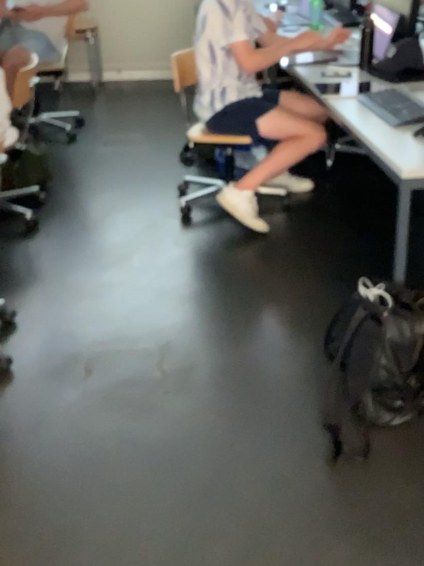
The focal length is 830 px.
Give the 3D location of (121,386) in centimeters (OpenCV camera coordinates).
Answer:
(-30, 34, 278)

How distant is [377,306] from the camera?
96.8 inches

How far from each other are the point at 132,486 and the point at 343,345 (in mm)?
759

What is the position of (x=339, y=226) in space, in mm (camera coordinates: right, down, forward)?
(615, -274, 3953)

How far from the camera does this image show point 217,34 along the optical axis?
3.78 m

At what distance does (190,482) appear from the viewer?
2347 millimetres

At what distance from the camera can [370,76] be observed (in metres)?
3.78

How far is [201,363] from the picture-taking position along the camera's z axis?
2.89 meters

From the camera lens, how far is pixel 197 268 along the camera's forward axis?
11.7 ft

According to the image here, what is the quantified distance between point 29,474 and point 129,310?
98 cm

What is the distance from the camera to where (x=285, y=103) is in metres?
3.98

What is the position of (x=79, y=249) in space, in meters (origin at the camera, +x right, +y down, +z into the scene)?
(-0.60, -0.15, 3.77)

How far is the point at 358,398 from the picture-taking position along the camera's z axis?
2490 millimetres

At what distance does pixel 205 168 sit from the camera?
412cm
